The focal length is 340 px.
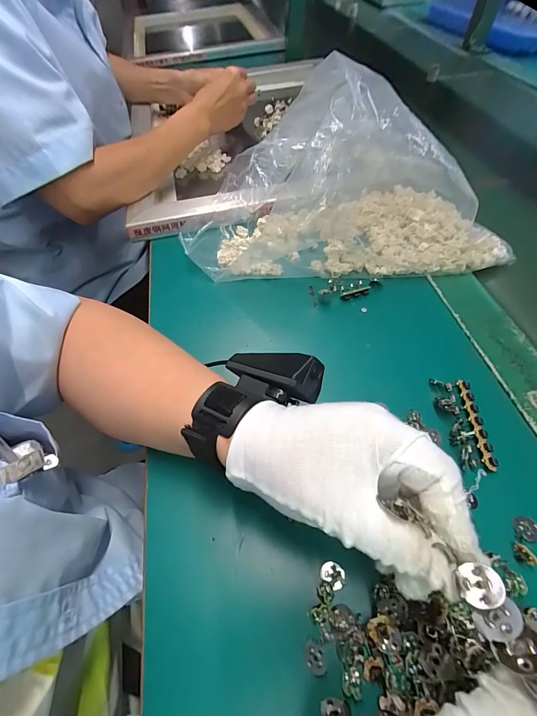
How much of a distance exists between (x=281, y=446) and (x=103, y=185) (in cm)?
41.1

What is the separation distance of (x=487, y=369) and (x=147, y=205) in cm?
43.4

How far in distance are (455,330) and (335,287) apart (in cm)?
12.3

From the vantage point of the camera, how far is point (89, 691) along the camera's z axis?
0.705 ft

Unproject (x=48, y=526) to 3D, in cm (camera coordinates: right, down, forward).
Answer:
(-13.4, 10.2, 20.2)

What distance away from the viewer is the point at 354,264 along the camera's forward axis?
0.383 metres

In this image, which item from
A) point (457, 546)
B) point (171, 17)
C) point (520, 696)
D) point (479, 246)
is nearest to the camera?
point (520, 696)

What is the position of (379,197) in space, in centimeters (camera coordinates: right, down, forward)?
(14.4, -21.0, 44.7)

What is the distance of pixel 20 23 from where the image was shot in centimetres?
33.8

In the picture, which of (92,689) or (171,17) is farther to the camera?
(171,17)

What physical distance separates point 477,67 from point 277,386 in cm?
108.5

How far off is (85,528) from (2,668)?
3.44 inches

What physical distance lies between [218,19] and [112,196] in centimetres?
122.1

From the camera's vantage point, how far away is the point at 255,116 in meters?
0.607

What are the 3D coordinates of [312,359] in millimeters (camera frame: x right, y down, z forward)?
(29, 1, 227)

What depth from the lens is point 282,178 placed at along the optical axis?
40.5 centimetres

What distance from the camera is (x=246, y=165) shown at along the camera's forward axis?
0.418 m

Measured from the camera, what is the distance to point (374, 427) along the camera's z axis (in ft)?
0.534

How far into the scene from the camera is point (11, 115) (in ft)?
1.092

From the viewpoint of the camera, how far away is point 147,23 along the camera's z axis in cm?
115.5

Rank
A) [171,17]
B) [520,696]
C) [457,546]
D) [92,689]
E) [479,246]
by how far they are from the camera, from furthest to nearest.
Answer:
[171,17], [479,246], [92,689], [457,546], [520,696]

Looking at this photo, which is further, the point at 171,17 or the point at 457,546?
the point at 171,17

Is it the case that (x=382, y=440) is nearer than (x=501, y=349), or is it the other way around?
(x=382, y=440)
